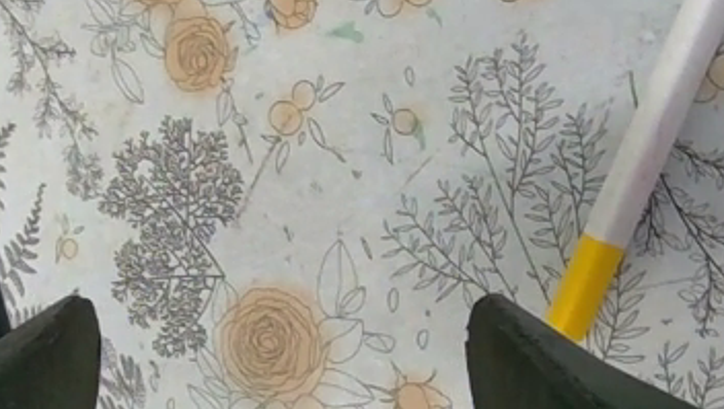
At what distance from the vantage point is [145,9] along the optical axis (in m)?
0.322

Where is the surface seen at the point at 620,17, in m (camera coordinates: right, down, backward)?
(0.074, -0.055, -0.266)

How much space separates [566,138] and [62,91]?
18.9 cm

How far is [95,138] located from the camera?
1.080ft

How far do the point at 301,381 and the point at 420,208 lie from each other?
7.2cm

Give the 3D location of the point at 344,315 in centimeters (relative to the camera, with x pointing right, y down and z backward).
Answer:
(-0.6, 3.7, -29.5)

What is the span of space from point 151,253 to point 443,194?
111 mm

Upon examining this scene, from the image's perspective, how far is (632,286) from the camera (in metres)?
0.265

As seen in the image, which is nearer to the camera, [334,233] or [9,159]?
[334,233]

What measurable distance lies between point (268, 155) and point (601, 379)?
21.1cm

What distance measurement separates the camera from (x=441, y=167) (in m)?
0.284

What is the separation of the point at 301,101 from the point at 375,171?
3.6 cm

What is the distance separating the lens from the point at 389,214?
29.0 cm

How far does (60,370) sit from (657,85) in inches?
7.59

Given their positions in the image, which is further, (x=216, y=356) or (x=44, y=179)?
(x=44, y=179)

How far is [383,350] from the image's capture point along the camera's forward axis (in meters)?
0.290

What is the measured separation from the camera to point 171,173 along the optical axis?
1.042 feet

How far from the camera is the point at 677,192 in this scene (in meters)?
0.261

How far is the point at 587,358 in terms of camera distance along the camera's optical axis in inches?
4.42

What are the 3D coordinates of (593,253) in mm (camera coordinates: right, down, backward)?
(65, 14, -260)
